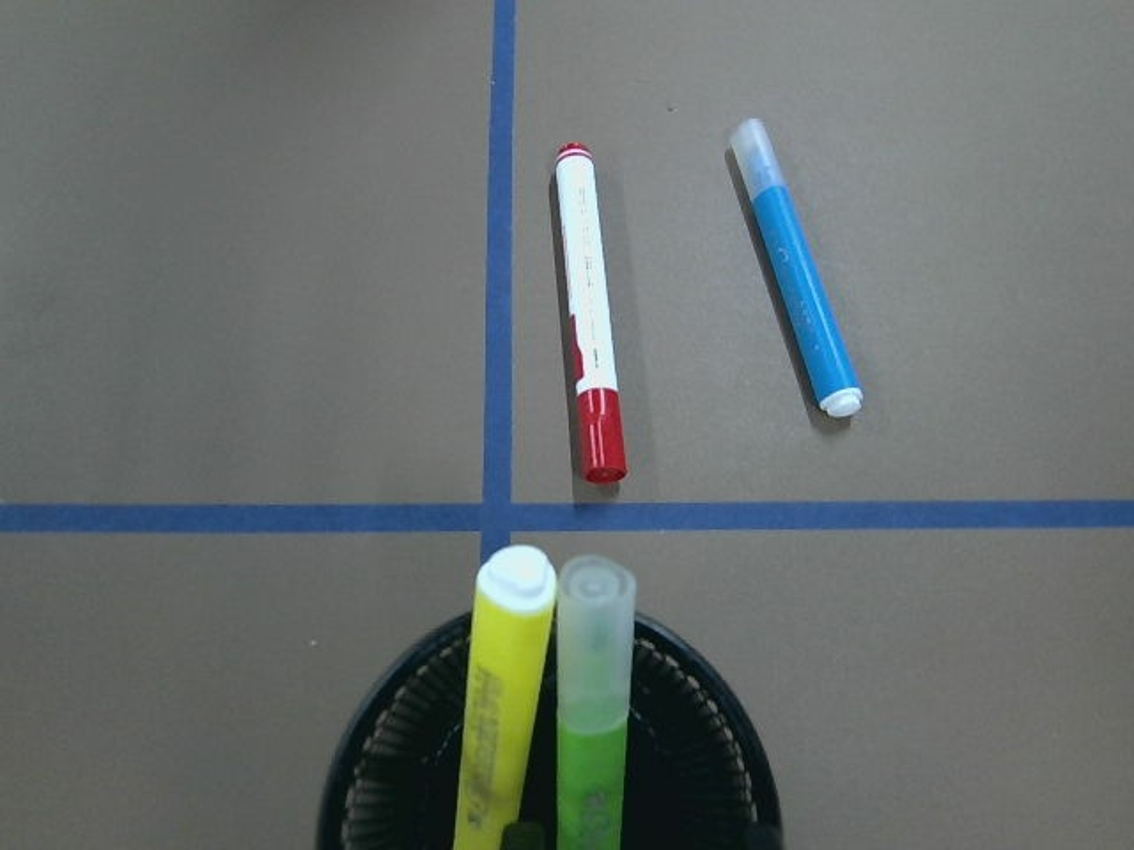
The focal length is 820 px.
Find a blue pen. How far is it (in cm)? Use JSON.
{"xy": [833, 376], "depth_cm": 29.1}
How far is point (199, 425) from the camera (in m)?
0.29
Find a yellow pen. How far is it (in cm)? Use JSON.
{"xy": [514, 602], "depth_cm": 15.5}
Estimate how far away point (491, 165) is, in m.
0.34
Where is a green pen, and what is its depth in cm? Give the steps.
Position in the image: (596, 588)
Opposite edges: (559, 703), (628, 703)
Size in pixels = 628 − 559 = 69 px
Actual size ≈ 1.4 cm
Distance from the camera = focal length × actual size ÷ size in pixels = 820 × 1.4 ÷ 69 = 16.6 cm
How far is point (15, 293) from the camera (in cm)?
31.5
